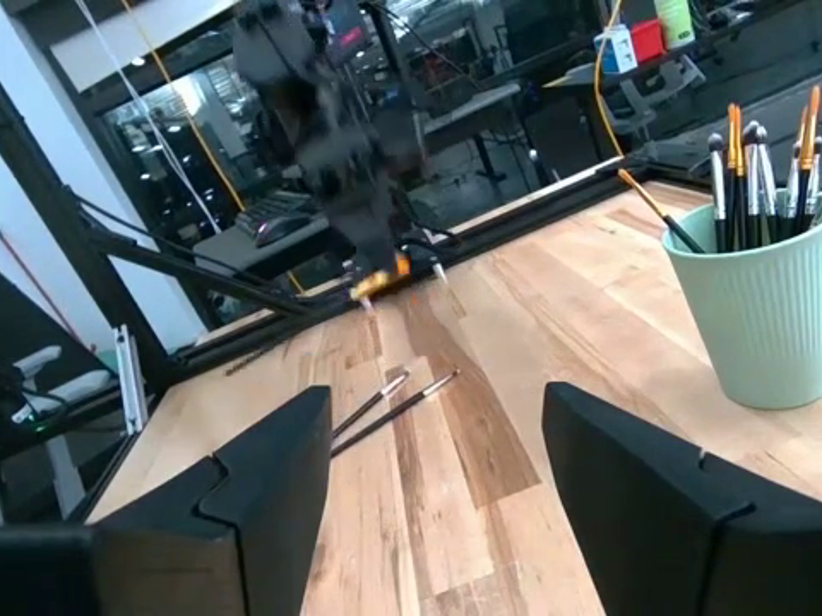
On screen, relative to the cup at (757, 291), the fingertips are lower.
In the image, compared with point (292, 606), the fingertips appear higher.
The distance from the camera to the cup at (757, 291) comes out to 0.28 metres.
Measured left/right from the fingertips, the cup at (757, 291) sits 0.17 metres to the right.
